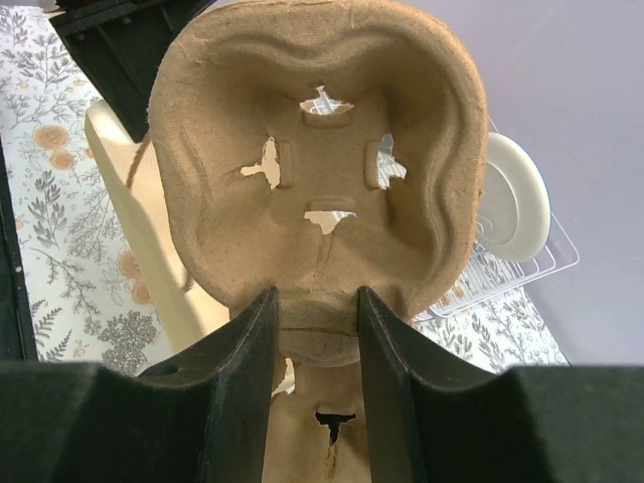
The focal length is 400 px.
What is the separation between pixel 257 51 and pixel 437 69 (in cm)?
5.3

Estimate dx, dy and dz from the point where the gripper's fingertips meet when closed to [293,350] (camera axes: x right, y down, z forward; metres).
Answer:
(-0.010, 0.021, 0.004)

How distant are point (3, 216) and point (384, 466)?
55.1 cm

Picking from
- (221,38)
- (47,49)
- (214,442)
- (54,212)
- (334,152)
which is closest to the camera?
(214,442)

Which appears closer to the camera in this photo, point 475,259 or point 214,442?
point 214,442

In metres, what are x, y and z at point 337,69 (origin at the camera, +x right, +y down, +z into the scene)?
(0.005, -0.053, 0.120)

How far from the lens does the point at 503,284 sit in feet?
2.210

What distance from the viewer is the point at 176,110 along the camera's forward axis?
12.4 centimetres

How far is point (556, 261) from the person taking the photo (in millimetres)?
648

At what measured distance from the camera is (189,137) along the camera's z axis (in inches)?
5.07

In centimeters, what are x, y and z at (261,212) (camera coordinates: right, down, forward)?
(-2.6, -1.4, 16.8)

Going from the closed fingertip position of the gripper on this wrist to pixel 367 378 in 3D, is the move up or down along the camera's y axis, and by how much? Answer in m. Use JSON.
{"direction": "down", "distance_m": 0.018}

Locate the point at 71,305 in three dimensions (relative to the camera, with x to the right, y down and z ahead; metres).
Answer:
(-0.284, 0.067, 0.444)

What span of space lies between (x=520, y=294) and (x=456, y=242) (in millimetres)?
637

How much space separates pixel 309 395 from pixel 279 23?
171mm

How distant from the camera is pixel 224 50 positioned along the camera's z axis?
0.116 meters

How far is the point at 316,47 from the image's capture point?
113 mm

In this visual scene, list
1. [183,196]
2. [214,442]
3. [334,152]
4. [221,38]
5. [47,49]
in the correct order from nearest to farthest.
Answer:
1. [214,442]
2. [221,38]
3. [183,196]
4. [334,152]
5. [47,49]

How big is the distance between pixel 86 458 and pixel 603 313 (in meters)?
0.739

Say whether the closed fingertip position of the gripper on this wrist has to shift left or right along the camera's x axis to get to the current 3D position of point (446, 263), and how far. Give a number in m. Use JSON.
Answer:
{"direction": "right", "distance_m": 0.043}

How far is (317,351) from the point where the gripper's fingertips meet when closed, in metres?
0.021

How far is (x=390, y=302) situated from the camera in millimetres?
143

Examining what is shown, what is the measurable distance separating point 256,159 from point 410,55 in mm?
71

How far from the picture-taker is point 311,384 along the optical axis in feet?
0.670

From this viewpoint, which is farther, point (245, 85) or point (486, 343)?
point (486, 343)

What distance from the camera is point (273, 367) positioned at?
0.404 feet
